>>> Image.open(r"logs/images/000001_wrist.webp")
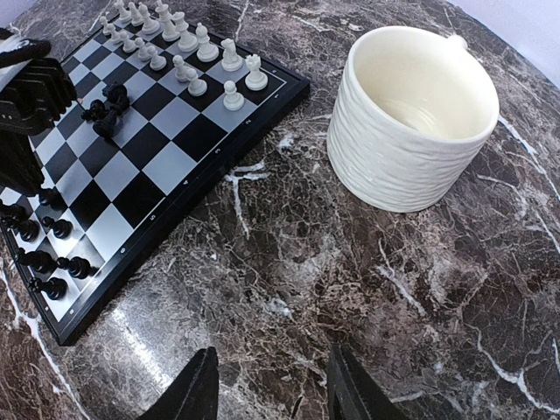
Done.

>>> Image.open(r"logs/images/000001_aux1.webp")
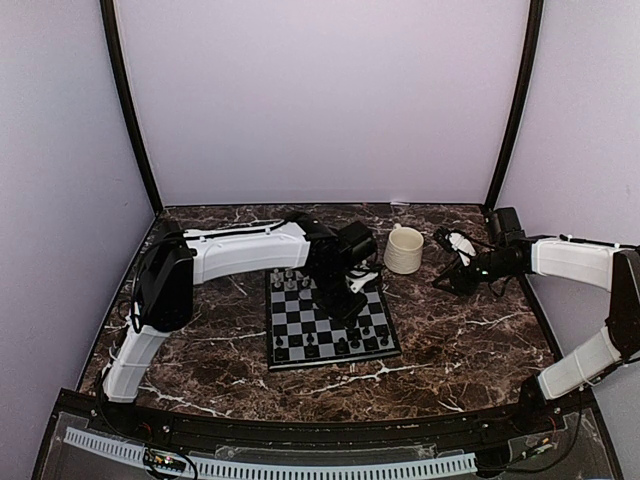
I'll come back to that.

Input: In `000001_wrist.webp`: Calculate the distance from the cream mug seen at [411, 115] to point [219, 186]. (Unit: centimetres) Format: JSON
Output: {"estimate_cm": 15.0}
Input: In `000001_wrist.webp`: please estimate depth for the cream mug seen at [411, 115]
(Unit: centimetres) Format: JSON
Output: {"estimate_cm": 19.2}
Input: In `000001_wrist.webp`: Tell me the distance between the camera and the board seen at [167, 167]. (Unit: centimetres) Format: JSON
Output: {"estimate_cm": 20.7}
